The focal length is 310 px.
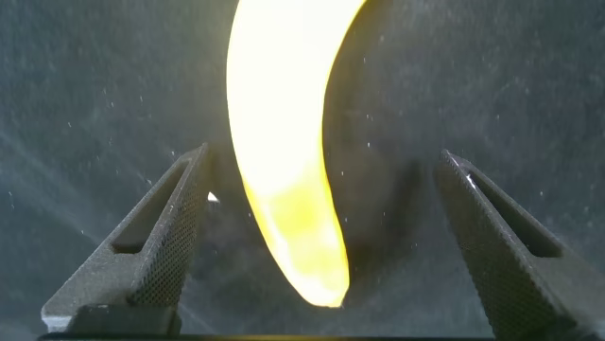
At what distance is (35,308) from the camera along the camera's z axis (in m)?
0.173

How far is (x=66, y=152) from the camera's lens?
0.132 meters

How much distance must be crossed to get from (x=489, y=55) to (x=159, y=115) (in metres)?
0.139

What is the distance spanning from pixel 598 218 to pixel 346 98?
0.536 feet

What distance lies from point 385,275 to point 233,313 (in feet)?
0.311

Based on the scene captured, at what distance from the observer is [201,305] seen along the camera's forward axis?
0.182m

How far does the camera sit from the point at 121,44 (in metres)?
0.114

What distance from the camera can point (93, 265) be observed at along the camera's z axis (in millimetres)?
72

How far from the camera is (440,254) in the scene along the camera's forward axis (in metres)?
0.176

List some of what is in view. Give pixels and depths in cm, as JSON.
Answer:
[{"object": "banana", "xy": [283, 142], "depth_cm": 10.5}]

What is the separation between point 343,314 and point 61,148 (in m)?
0.176

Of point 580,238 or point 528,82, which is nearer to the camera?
point 528,82

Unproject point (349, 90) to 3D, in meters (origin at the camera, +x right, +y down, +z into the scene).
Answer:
(0.020, -0.035, 0.129)

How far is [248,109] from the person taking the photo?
100 mm

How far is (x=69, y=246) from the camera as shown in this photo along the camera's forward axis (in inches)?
6.13

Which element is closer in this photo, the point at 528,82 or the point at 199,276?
the point at 528,82

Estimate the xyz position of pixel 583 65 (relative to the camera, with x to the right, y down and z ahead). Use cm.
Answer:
(12.1, -4.6, 13.0)

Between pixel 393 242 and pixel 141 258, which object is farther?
pixel 393 242
